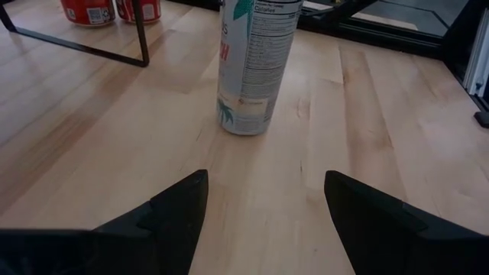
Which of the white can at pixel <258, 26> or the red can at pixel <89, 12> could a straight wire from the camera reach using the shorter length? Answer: the white can
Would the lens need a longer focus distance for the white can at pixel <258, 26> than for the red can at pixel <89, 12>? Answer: no
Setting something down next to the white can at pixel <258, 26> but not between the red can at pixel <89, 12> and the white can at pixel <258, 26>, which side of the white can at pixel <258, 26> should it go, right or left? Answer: right
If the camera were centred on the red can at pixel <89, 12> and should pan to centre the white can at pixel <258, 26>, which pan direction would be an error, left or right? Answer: left
